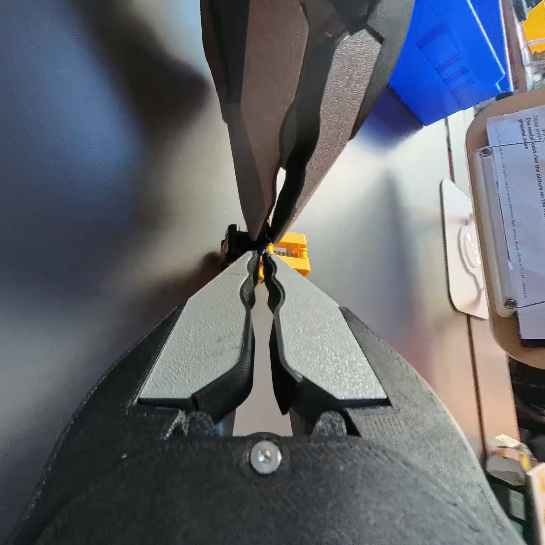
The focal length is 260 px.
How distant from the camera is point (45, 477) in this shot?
0.048 meters

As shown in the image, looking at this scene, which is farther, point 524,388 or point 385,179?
point 524,388

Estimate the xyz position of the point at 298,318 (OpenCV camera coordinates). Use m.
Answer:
(0.009, 0.016, 0.090)

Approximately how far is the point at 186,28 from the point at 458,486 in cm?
27.9

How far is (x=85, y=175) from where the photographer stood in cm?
13.7

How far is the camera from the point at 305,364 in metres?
0.072

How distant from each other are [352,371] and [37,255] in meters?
0.148

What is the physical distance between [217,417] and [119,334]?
0.093 meters

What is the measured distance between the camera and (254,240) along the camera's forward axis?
14.5 centimetres

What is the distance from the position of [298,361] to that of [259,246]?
88 mm

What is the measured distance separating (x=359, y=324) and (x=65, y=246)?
14.3 cm

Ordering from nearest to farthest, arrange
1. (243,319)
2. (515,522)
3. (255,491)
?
(255,491) < (243,319) < (515,522)

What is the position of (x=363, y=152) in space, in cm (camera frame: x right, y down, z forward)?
(10.7, -14.1, 31.1)

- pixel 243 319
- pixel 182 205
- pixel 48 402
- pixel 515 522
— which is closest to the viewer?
pixel 243 319

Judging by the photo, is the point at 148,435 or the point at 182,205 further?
the point at 182,205

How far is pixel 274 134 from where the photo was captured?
11.6 cm

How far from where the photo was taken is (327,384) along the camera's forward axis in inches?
2.65

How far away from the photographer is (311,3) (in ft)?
0.385

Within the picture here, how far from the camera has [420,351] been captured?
1.039ft

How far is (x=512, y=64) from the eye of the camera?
1.625m

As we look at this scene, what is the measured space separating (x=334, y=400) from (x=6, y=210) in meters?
0.160

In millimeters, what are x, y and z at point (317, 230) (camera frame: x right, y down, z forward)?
(42, -39, 242)
